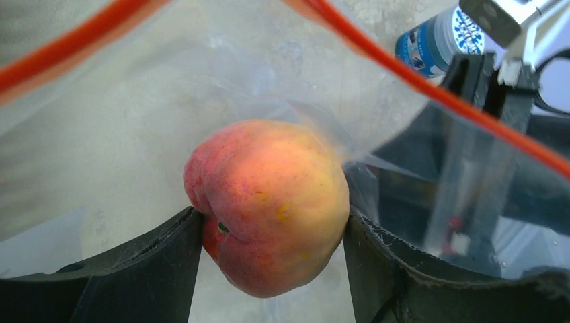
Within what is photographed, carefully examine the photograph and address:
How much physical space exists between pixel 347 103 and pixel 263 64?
0.323ft

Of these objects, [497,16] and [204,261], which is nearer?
[497,16]

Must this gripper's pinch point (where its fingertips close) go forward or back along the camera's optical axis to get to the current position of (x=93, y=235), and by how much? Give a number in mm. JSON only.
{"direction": "forward", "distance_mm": 41}

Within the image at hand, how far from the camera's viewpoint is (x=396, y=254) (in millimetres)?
85

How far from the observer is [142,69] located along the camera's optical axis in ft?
0.69

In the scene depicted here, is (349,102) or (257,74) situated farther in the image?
(349,102)

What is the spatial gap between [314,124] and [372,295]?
201 mm

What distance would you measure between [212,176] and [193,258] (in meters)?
0.04

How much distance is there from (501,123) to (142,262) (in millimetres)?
145

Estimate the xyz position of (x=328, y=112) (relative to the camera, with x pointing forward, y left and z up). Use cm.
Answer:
(29.0, -3.9, 5.2)

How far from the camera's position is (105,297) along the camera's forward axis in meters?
0.07

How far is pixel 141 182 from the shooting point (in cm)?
20.5

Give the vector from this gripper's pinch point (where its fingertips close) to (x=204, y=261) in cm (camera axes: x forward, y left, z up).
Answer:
(7.4, 5.8, -5.1)

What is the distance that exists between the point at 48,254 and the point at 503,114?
0.26 meters

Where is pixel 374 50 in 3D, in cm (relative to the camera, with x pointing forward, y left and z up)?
(32.8, -9.8, 13.0)

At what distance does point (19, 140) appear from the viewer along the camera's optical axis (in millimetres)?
174

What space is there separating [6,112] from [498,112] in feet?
0.87

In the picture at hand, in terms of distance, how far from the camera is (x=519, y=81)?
11.9 centimetres

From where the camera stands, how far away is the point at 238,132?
0.390 feet

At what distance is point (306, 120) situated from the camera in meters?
0.28

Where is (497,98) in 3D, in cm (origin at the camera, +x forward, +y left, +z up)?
(12.8, -9.3, 2.9)

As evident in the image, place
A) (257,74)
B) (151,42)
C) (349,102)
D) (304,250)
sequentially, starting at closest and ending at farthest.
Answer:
1. (304,250)
2. (151,42)
3. (257,74)
4. (349,102)

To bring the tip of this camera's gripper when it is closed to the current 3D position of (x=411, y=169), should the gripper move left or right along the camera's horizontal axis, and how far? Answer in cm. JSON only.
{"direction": "right", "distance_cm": 7.2}

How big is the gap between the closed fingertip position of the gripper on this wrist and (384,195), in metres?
0.06

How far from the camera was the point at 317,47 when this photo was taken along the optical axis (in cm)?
28.9

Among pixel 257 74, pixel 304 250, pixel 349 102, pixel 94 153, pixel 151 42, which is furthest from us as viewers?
pixel 349 102
